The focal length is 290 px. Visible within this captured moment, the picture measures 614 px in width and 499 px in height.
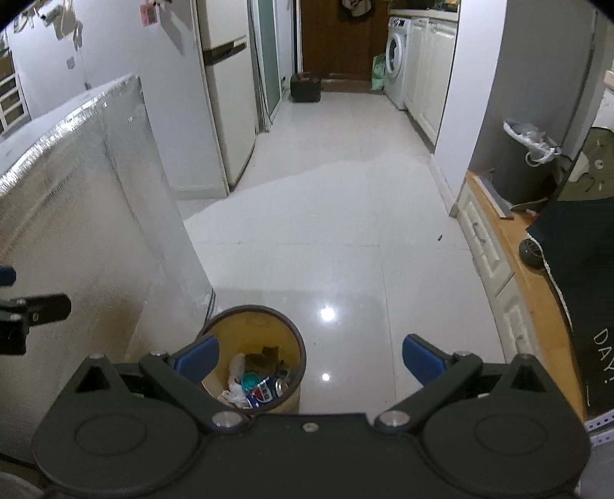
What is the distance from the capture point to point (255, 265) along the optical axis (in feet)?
3.42

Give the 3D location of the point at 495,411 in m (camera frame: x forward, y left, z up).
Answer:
(0.051, -0.043, -0.034)

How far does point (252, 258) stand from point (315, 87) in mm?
1787

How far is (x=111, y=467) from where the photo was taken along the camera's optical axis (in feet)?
0.10

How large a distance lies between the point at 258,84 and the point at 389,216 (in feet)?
3.71

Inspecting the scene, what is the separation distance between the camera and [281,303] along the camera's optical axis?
0.94 metres

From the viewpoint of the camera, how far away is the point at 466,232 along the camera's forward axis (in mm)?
1093

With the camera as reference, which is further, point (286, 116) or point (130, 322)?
point (286, 116)

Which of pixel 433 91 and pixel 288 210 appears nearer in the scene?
pixel 288 210

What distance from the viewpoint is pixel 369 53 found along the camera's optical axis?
2.30m

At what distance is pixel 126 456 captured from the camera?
0.118 feet

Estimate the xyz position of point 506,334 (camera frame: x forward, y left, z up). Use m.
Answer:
(0.766, -0.633, -0.226)

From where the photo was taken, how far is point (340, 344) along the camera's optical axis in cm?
84.5

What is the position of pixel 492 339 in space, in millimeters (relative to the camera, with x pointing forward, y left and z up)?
(823, -614, -254)

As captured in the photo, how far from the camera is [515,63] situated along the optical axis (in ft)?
2.01

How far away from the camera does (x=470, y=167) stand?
1.01 meters

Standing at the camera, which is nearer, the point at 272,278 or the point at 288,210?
the point at 272,278

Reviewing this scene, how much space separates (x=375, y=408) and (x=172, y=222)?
727mm

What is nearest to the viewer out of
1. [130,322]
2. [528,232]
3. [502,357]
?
[130,322]

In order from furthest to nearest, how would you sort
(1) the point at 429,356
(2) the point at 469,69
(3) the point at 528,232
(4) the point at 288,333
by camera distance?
(2) the point at 469,69, (3) the point at 528,232, (4) the point at 288,333, (1) the point at 429,356

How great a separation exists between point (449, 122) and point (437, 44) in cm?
54.8

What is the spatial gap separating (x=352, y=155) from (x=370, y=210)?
0.50m

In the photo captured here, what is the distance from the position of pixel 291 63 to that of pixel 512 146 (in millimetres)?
2305
